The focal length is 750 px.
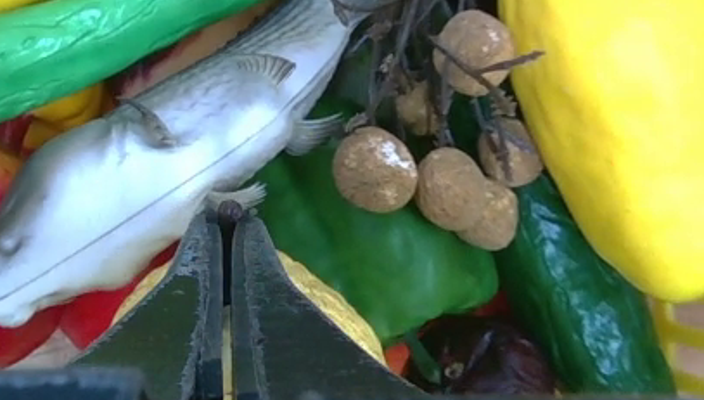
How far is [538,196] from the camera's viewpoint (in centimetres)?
25.0

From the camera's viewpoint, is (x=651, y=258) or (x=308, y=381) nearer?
(x=308, y=381)

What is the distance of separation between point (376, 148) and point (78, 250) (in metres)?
0.083

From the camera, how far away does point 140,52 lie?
21.3cm

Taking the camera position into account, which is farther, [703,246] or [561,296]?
[561,296]

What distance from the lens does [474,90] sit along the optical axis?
0.722 feet

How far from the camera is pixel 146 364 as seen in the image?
78 millimetres

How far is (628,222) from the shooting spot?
8.65 inches

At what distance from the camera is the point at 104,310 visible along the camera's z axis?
214 mm

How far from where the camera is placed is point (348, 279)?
0.224m

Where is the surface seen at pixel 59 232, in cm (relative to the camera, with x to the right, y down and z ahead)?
(-6.8, 0.8, 16.6)

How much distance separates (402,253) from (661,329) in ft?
0.347

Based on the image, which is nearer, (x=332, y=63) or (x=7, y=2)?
(x=7, y=2)

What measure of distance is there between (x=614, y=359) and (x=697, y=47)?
0.326 feet

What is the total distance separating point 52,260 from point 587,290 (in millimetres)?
165

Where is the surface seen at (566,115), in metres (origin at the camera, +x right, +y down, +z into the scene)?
(0.057, -0.023, 0.212)

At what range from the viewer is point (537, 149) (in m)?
0.233
